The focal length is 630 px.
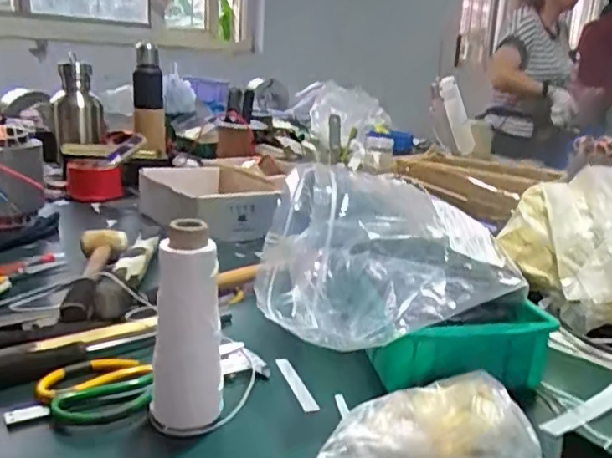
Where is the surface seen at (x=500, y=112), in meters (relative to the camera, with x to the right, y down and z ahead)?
(0.671, -0.404, 2.137)

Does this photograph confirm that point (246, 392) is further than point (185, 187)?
No

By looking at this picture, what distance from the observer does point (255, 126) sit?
155.0 cm

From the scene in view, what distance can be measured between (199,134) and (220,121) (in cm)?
10.3

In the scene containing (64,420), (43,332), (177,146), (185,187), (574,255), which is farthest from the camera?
(177,146)

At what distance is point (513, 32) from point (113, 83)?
137.4cm

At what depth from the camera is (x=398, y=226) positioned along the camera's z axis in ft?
2.345

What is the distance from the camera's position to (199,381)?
52.5 centimetres

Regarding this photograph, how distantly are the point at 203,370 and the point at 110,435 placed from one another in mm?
93

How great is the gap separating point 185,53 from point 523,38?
1172 millimetres

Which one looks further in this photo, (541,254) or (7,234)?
(7,234)

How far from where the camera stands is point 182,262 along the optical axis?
19.63 inches

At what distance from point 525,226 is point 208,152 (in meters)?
0.859

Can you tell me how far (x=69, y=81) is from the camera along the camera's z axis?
1.401 meters

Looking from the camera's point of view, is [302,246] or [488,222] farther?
[488,222]

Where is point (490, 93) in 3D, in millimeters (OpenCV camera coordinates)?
(615, -455, 2069)

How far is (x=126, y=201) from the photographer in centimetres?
121.5

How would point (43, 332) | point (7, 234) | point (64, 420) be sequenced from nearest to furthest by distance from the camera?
point (64, 420), point (43, 332), point (7, 234)

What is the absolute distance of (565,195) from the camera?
0.803 m

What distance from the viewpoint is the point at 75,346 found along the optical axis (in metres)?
0.627

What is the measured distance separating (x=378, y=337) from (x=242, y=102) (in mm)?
968

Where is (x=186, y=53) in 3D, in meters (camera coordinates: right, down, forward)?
(-0.430, -0.636, 2.289)

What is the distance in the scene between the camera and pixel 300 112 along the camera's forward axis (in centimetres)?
203.5
